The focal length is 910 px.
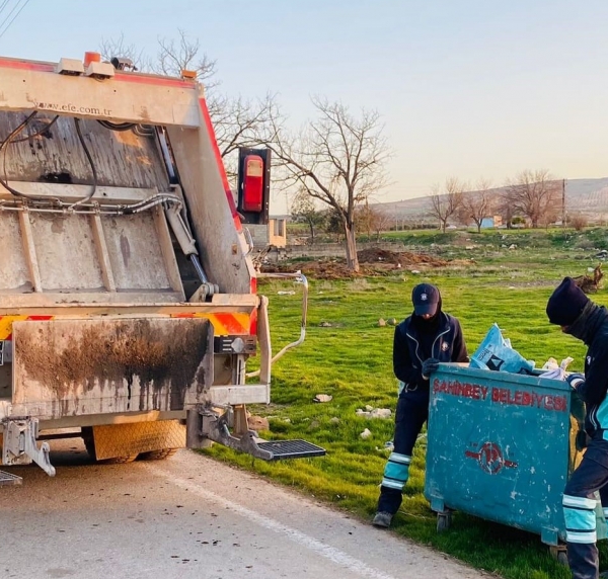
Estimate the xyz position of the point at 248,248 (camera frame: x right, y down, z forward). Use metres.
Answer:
(-0.39, -0.29, 6.44)

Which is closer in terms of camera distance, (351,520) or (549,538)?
(549,538)

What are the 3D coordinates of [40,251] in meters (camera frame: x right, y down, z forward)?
(-1.86, -0.27, 6.39)

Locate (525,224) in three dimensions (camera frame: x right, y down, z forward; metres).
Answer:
(18.86, -5.57, 77.60)

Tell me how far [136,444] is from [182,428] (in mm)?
384

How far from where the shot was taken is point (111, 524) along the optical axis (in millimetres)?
5559

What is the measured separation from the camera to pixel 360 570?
479cm

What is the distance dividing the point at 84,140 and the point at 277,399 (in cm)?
397

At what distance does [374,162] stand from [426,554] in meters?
31.6

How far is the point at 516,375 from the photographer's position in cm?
507

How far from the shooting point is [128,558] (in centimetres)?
493

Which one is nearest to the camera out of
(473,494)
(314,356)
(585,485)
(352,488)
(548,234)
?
(585,485)

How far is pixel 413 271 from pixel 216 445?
24.3m

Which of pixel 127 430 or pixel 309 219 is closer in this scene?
pixel 127 430

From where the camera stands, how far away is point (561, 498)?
4747 millimetres

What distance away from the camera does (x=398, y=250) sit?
4529cm

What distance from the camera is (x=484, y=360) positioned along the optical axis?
551 cm

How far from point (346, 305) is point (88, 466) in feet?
44.7

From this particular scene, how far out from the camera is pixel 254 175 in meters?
6.63

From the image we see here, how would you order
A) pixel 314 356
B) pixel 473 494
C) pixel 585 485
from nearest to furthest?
pixel 585 485
pixel 473 494
pixel 314 356

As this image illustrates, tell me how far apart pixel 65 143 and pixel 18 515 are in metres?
2.83

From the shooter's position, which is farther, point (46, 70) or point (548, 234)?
point (548, 234)

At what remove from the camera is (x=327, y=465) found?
722 cm
